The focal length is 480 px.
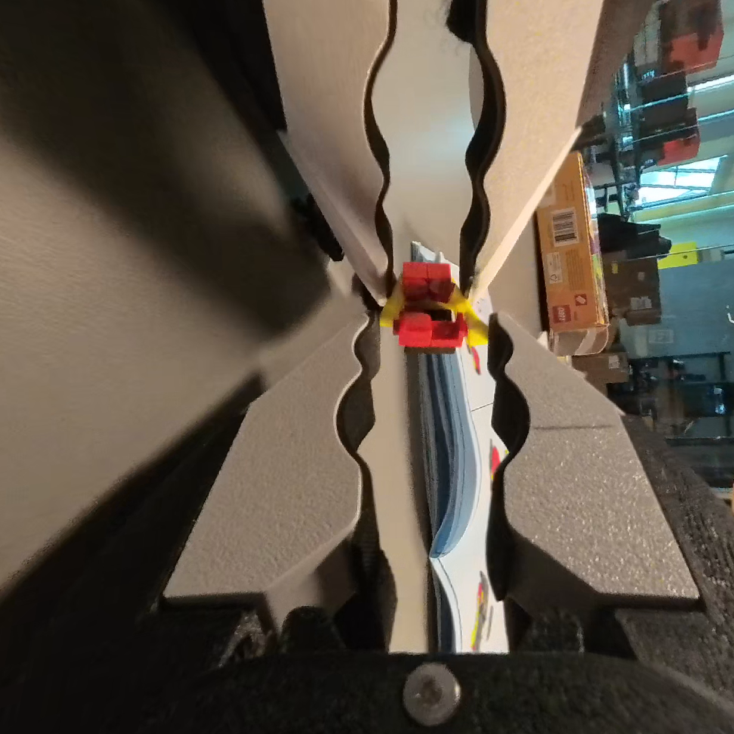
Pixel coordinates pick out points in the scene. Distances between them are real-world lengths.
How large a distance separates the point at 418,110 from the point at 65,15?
0.161 meters

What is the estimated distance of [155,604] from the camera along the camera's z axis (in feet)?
0.222

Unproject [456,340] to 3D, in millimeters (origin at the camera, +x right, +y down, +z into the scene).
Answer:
(28, -8, 143)

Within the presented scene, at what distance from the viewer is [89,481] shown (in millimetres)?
93

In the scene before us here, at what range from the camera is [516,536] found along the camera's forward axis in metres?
0.069

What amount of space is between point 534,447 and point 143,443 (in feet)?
0.246

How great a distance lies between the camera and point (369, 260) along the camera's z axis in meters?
0.138

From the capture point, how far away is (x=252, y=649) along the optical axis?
6.5 centimetres

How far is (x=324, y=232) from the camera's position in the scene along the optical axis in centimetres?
14.9

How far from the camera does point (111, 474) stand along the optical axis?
9.6 cm

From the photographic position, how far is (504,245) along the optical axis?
0.133m

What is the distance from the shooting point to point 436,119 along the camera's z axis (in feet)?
0.790

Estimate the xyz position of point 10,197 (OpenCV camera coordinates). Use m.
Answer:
(-0.055, -0.027, 0.086)

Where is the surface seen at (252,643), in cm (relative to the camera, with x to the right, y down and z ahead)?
(-1.4, 3.5, 6.5)
